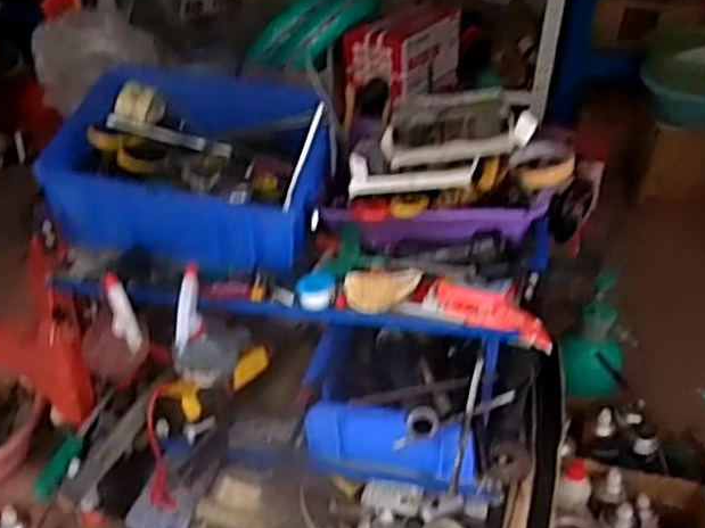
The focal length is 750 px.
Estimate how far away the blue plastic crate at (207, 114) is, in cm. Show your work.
Endpoints: (34, 168), (329, 168)
Actual size ≈ 39.9 cm
Size in the image = 329 - 34 = 295 px
Distance from the camera = focal length × actual size / size in the image = 750 × 39.9 / 295 = 101.4 cm
